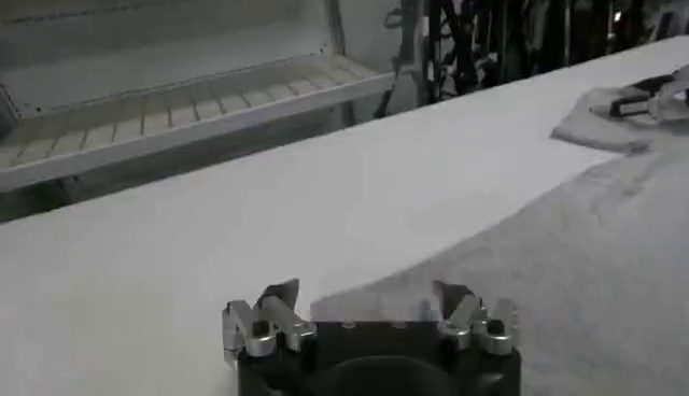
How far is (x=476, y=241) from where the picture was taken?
27.9 cm

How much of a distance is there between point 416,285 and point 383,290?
2.3 centimetres

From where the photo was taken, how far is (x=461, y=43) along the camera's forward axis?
0.971 meters

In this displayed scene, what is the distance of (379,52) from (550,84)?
0.796 m

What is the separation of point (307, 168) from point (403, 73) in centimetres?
96.8

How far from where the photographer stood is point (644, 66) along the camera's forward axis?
0.580 metres

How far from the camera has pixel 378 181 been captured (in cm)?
36.9

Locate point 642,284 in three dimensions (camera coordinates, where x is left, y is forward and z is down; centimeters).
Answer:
(-19.3, 23.0, 5.3)

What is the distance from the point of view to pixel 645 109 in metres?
0.411

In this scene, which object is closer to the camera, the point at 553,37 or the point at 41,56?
the point at 41,56

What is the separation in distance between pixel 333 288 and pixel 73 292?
0.684ft

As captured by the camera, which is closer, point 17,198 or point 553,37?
point 17,198

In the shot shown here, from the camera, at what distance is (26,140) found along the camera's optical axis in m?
0.787

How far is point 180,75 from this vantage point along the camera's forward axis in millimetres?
1019

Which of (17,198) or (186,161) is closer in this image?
(17,198)

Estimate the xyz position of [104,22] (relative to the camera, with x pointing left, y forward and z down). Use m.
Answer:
(0.611, 0.895, -0.458)

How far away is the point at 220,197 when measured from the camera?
0.376 metres
